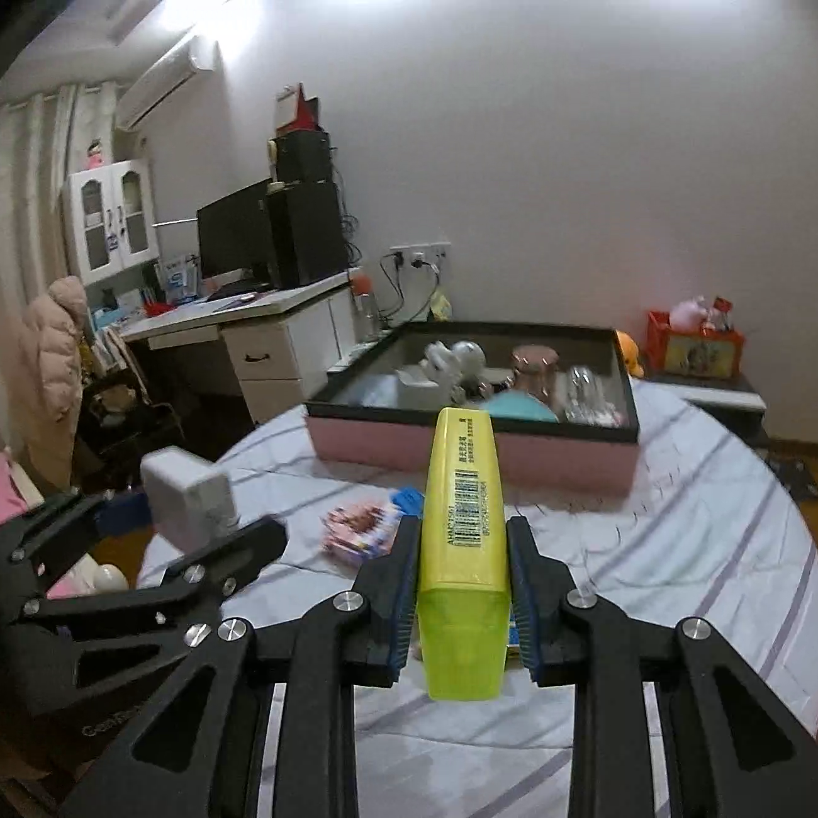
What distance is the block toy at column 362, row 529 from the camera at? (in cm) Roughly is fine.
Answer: 24 cm
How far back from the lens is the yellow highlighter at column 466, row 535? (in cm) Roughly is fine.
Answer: 10 cm
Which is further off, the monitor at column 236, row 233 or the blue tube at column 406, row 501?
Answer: The monitor
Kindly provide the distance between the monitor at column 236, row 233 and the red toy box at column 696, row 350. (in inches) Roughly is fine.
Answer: 71 in
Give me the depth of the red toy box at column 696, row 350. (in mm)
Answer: 1066 mm
